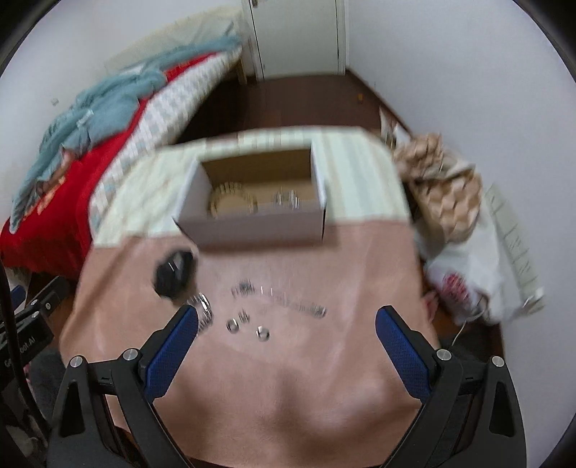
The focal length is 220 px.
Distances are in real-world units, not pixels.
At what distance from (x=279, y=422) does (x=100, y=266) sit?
0.39m

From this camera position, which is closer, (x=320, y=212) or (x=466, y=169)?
(x=320, y=212)

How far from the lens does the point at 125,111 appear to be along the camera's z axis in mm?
515

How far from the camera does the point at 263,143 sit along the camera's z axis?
41.5 cm

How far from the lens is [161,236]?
32.6cm

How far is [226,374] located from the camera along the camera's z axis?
21.7cm

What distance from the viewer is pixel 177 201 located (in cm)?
35.5

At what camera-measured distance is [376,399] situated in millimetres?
182

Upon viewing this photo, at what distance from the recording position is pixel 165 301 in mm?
269

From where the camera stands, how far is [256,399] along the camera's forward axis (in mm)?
200

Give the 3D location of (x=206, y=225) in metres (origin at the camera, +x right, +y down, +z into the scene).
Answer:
(-0.098, -0.023, 0.258)

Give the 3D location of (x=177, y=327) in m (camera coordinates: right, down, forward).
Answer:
(-0.047, 0.036, 0.083)

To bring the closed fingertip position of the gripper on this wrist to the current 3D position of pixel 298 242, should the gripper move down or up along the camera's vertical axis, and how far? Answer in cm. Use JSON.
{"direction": "up", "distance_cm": 3.9}

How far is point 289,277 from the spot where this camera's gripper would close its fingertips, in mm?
144

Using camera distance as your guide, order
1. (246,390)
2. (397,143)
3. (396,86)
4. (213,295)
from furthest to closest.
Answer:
(396,86), (397,143), (213,295), (246,390)

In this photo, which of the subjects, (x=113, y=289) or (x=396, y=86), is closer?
(x=113, y=289)

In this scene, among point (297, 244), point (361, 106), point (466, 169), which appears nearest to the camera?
point (297, 244)

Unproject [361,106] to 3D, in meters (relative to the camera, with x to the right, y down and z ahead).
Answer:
(0.550, -1.013, 1.339)

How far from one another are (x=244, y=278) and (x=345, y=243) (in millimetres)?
139

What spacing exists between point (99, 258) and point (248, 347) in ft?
1.12

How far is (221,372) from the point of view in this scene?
8.60 inches

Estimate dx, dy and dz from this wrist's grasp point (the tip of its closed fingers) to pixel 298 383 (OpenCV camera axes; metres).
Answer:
(0.012, 0.115, 0.077)

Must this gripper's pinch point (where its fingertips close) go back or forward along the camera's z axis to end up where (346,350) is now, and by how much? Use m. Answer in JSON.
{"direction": "forward", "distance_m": 0.091}

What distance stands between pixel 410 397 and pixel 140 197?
0.56 m

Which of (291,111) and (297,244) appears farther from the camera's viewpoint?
(291,111)

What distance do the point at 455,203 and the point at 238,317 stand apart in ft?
2.34

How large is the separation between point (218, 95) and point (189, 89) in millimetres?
1247
